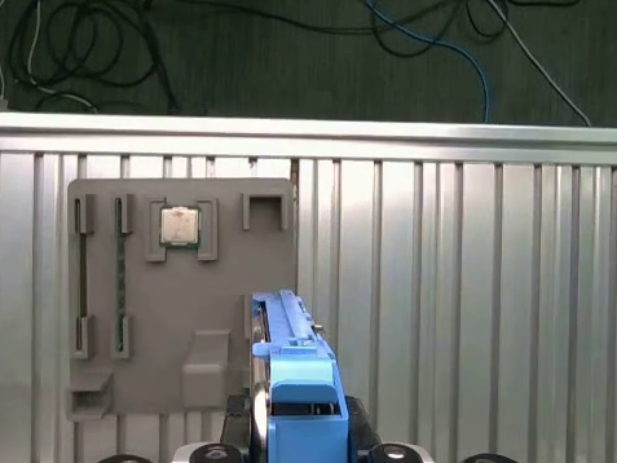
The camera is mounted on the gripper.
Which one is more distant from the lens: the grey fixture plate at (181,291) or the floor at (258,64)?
the floor
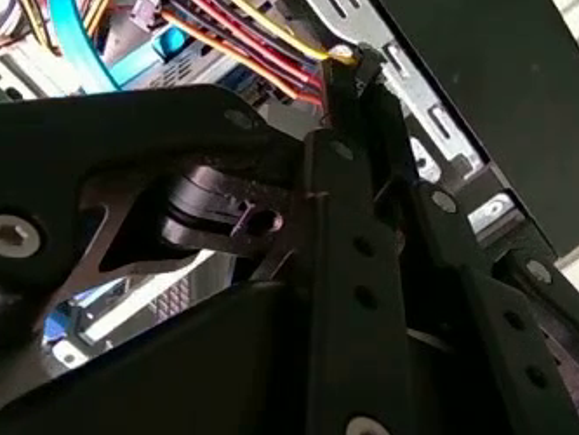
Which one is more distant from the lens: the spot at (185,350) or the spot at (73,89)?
the spot at (73,89)
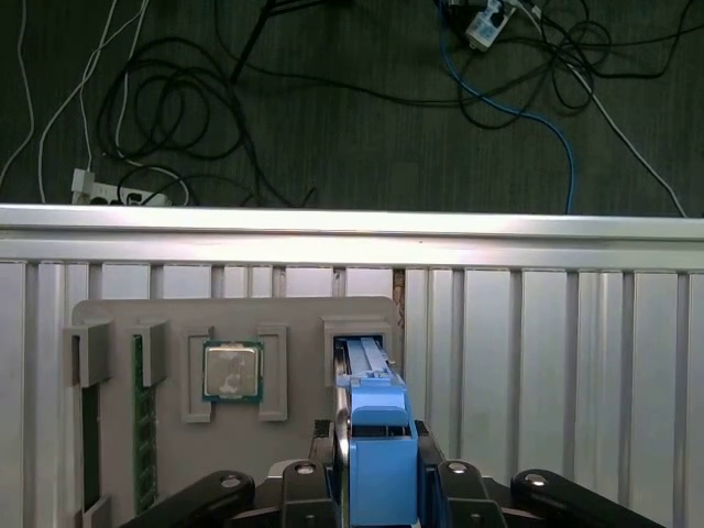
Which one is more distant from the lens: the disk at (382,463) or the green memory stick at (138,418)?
the green memory stick
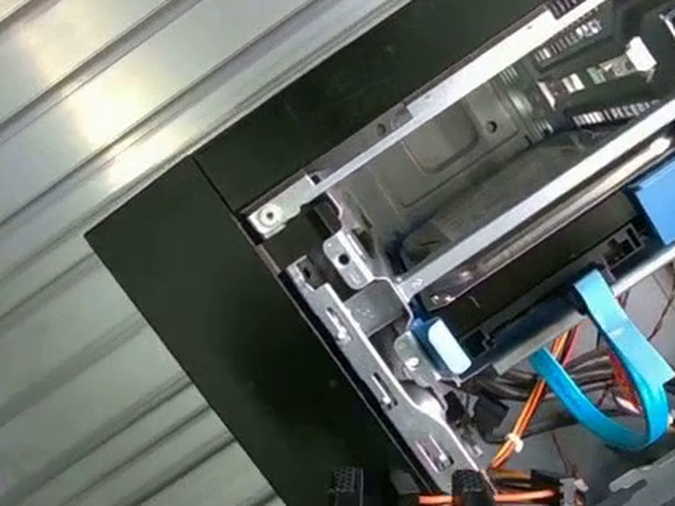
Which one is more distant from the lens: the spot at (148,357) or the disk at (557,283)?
the spot at (148,357)
